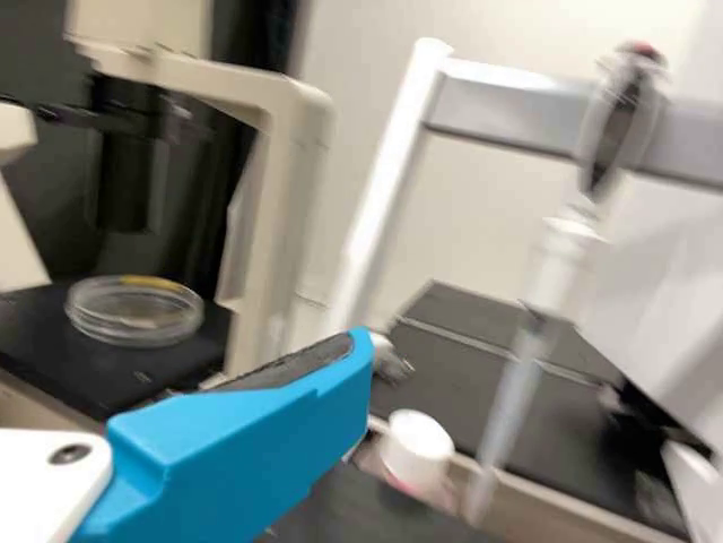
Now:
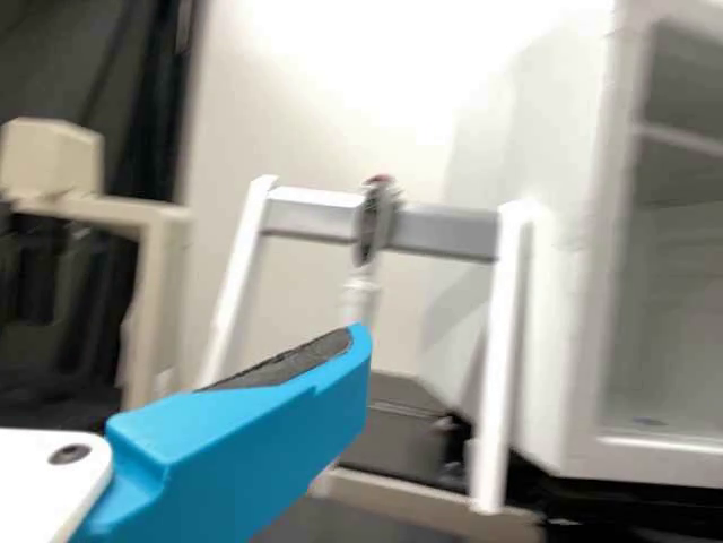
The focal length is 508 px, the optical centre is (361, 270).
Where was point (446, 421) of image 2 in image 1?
[614, 397]
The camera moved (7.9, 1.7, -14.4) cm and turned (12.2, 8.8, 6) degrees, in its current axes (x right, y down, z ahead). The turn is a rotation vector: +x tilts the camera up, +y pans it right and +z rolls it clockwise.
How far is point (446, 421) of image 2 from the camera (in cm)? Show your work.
In image 1: (614, 397)
Lens distortion: small
Corrected for the turn = (614, 397) rotated by (-12.2, -8.8, -6) degrees = (554, 483)
Disparity in x = 554 − 446 = 108 px
Pixels from centre = 554 − 361 = 193 px
Depth = (focal length × move right − pixels from centre × move ahead) ÷ disparity = (508 × 7.9 − 193 × (-14.4)) ÷ 108 = (4013.2 − (-2779.2)) ÷ 108 = 6792.4 ÷ 108 = 62.9 cm
